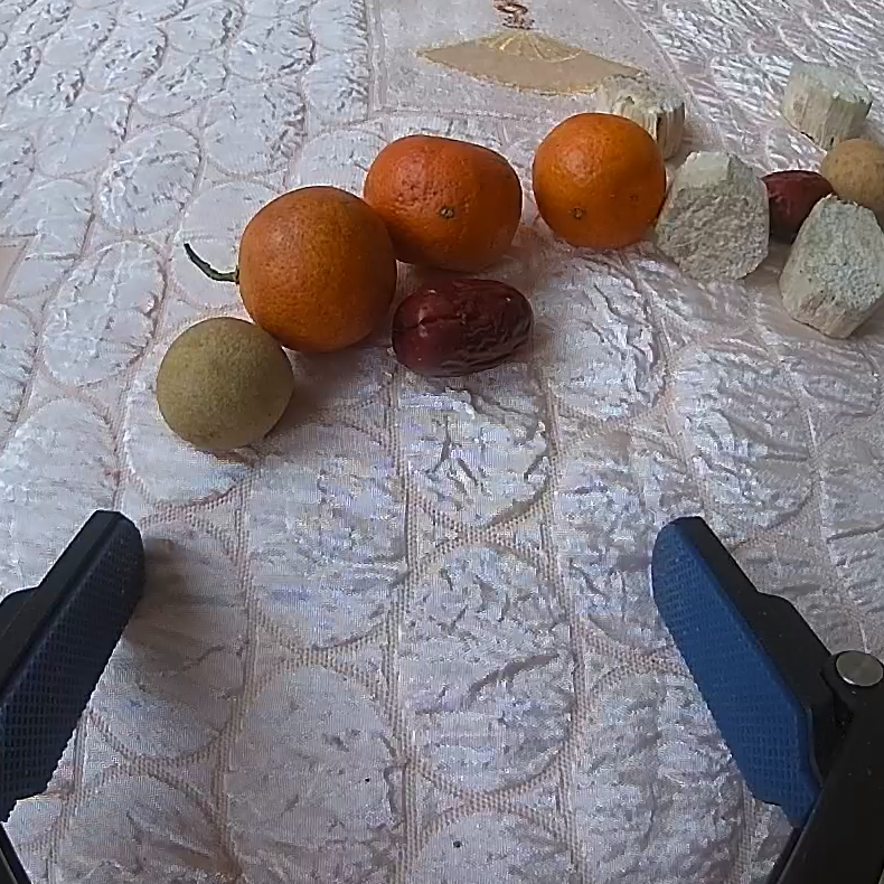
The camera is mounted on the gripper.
1. How far from the pink quilted cloth at pixel x=406, y=737 is the longan at pixel x=224, y=384? Reply in plain English.
Roughly 6.7 centimeters in a straight line.
2. Estimate the camera's range to the pink quilted cloth at pixel x=406, y=737. Reply in plain English.
Its depth is about 9.9 centimeters.
3. How big is the red date at pixel x=461, y=323 along its longest side? Reply in plain English.
Roughly 2.8 centimeters.
4. Width across the red date at pixel x=461, y=323, please. Reply in plain English.
The red date at pixel x=461, y=323: about 1.9 centimeters.
5. Find the true width of the longan at pixel x=224, y=384. Reply in plain English.
I'd say 2.4 centimeters.
